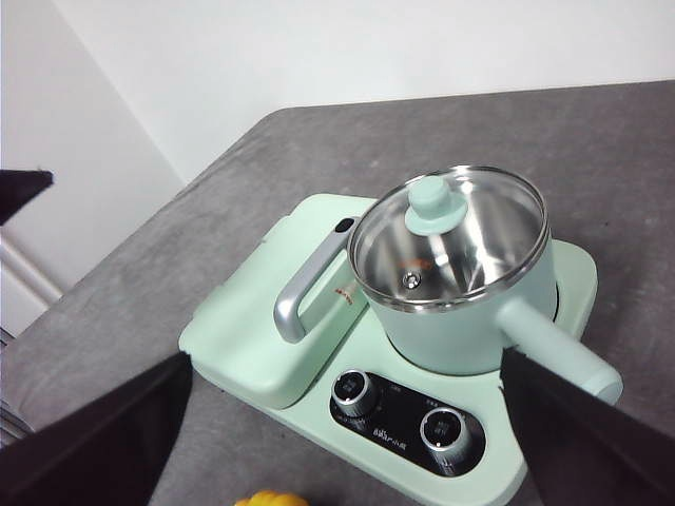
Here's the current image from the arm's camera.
How much further from the camera does point 544,119 appear to be than point 617,383 (meters)? Depth difference is 0.407m.
So how far away from us is point 25,88 in this picture (meters)? The camera is 1.255m from point 25,88.
Depth of point 157,388 from the viewer (meters)? The depth is 0.102m.
Tell me if point 514,146 is nearer to the camera than 0.4m. (yes/no) No
I need to know if point 392,148 is closer than 1m to the camera. (yes/no) Yes
Can you tell how far point 529,101 is from the camera (meters)? Close to 0.727m.
how far apart point 392,148 and point 157,388
I need it in meters. It's about 0.722m.
